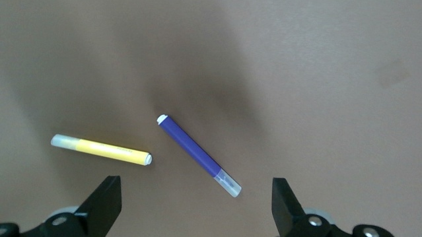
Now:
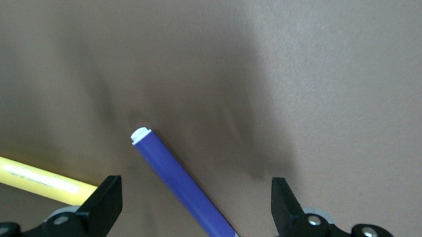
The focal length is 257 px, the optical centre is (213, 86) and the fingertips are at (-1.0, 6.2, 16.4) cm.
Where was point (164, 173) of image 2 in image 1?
[178, 140]
